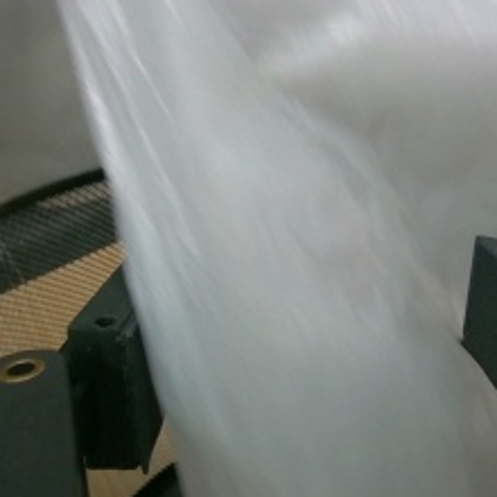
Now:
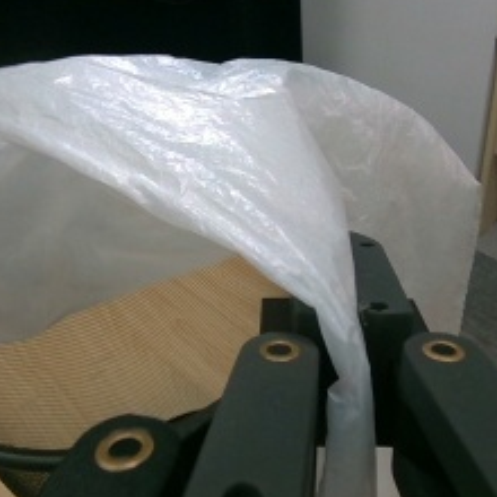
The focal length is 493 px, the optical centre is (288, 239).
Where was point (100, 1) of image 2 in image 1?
out of view
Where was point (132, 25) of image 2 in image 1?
out of view
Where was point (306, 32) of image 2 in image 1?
out of view
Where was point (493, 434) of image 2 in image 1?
on the gripper
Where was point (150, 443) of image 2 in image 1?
on the gripper
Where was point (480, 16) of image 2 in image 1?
out of view
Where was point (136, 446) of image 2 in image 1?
on the gripper
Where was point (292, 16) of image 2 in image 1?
out of view
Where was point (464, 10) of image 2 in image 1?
out of view
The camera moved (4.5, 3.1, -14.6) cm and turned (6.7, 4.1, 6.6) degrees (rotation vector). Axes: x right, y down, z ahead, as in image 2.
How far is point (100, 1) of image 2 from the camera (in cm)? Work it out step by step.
In image 1: out of view, so can't triangulate
Depth by eye ≈ 139.0 cm
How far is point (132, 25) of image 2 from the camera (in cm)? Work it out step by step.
In image 1: out of view, so can't triangulate
Depth by eye ≈ 147.9 cm
